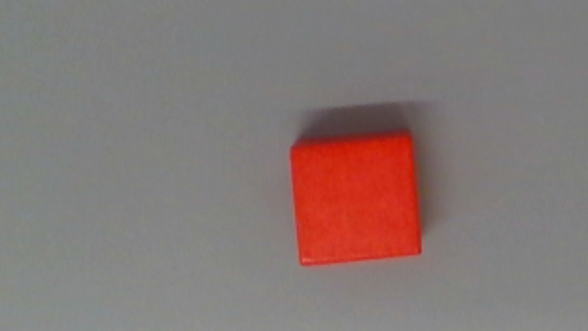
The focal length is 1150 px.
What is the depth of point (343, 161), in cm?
41.7
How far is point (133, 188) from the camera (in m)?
0.43
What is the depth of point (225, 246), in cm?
43.6
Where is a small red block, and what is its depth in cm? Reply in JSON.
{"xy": [356, 197], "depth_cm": 41.7}
